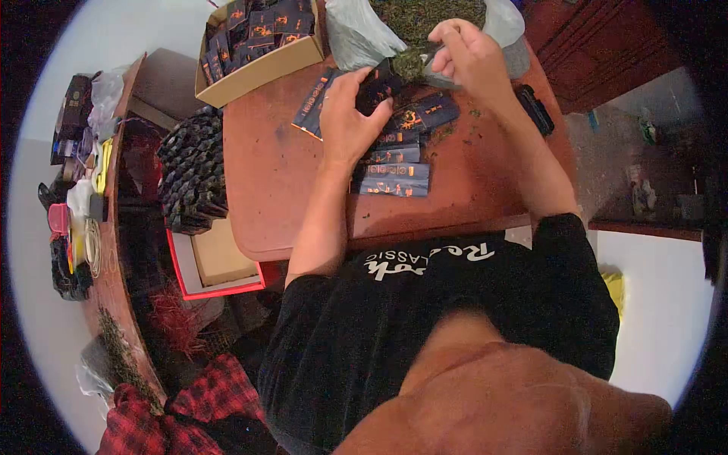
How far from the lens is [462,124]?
367 millimetres

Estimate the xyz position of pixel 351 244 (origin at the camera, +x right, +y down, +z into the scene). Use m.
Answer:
(-0.024, 0.033, 0.415)

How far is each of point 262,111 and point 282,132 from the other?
76 millimetres

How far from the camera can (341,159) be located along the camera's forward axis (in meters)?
0.301

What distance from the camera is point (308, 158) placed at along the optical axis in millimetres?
397

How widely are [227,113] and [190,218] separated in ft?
0.995

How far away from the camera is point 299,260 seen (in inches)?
14.41

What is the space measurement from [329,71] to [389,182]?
24.0 centimetres

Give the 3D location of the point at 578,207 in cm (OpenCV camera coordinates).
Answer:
(34.0, -3.0, 25.3)

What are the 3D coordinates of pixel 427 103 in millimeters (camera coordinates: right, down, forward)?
(105, -206, 343)

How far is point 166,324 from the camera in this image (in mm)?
675

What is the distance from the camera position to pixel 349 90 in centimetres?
26.4

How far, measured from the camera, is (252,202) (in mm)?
423

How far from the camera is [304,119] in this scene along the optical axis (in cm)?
38.5

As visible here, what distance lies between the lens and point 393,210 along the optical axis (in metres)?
0.392
